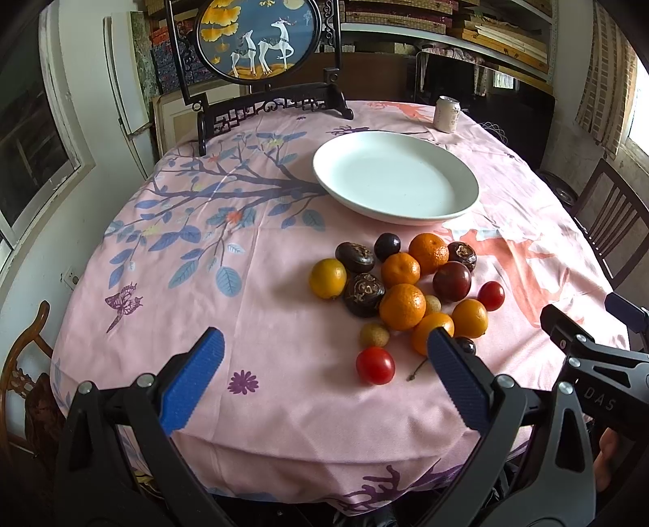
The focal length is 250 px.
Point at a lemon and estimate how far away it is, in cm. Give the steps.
Location: (327, 277)
Endpoints: (327, 258), (327, 298)
Size in pixels = 298 - 258 = 40 px
Real size: about 3.6 cm
Depth = focal length * real size / size in pixels = 250 * 3.6 / 40 = 22.5 cm
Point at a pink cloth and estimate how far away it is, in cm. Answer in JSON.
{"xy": [219, 242], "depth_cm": 29.0}
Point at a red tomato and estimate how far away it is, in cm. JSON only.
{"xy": [375, 365], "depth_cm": 17.1}
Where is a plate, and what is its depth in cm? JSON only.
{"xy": [393, 178], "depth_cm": 35.9}
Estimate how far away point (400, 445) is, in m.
0.134
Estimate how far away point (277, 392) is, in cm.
17.7
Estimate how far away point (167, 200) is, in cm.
37.0
